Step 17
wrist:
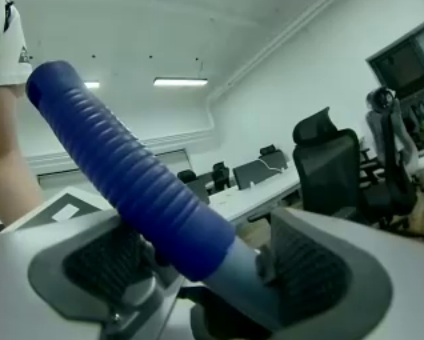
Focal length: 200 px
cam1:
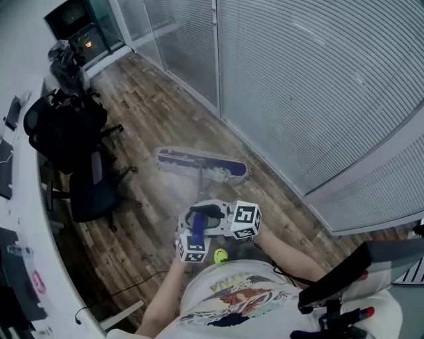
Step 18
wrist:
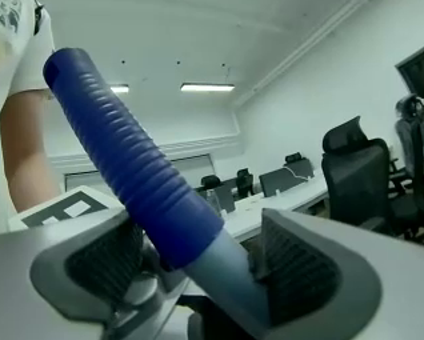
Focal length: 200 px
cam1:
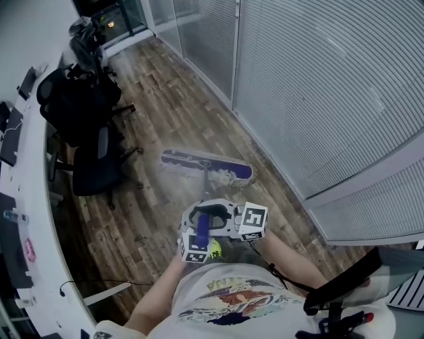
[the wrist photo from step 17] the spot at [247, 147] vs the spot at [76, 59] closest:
The spot at [76, 59].
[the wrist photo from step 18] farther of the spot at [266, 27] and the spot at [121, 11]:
The spot at [266, 27].
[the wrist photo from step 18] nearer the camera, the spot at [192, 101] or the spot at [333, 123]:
The spot at [333, 123].
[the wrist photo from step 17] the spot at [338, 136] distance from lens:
1.0 m.
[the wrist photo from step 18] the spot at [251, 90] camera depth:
4.6 m.
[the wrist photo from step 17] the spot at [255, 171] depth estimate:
2.2 m.
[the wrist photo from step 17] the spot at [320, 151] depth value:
1.2 m.
